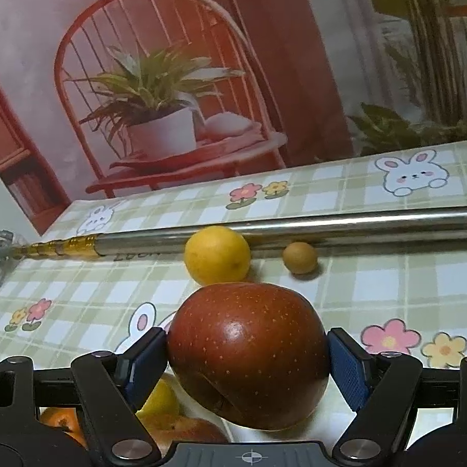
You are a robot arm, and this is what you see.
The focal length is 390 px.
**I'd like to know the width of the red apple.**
Roughly 0.053 m

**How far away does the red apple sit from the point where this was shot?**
Roughly 0.110 m

